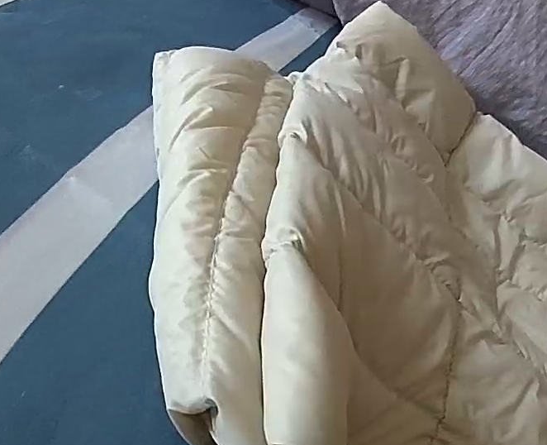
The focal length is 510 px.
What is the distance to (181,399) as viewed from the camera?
0.11 meters

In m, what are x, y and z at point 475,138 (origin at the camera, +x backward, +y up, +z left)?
(-0.289, 0.054, -0.120)

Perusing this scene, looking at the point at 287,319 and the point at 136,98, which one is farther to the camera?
the point at 136,98

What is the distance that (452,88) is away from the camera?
284 mm

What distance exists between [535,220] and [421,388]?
0.16 metres

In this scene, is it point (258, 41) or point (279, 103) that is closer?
point (279, 103)

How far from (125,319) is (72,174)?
0.07 m

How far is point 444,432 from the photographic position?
0.16m

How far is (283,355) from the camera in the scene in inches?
4.13

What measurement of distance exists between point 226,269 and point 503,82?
0.35 m

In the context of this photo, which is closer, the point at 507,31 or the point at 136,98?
the point at 136,98

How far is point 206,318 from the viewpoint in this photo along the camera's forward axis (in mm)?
120

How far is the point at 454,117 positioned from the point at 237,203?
0.19 m

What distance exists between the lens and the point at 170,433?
15.1 centimetres

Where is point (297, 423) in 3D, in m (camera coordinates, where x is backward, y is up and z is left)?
(-0.093, -0.039, -0.005)

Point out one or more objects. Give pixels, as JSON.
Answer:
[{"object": "cream quilted puffer jacket", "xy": [464, 313]}]

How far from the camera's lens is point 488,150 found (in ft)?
0.93

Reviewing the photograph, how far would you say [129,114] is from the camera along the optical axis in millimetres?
228
